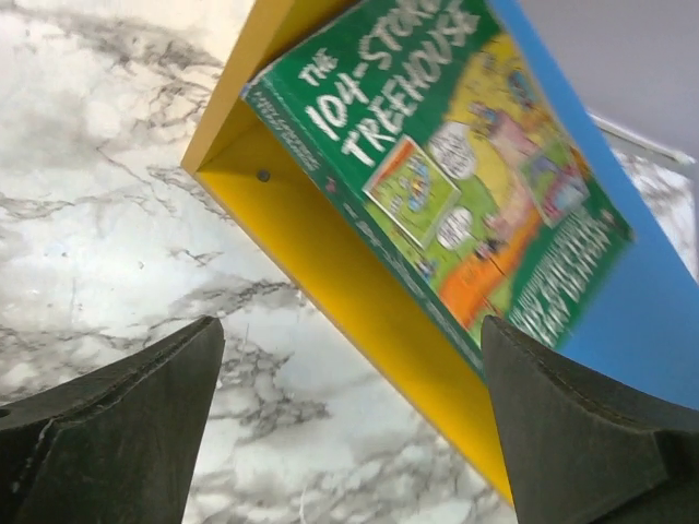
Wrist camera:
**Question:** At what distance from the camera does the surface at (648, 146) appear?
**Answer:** About 0.632 m

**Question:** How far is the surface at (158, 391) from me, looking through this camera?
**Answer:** About 0.105 m

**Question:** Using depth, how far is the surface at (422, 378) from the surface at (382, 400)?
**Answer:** About 0.038 m

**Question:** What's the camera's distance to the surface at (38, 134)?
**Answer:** About 0.302 m

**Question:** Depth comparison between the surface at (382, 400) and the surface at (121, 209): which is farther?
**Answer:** The surface at (382, 400)

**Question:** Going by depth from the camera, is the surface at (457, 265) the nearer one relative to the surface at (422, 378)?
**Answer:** Yes

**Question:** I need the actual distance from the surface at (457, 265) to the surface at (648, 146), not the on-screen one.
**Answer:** About 0.571 m

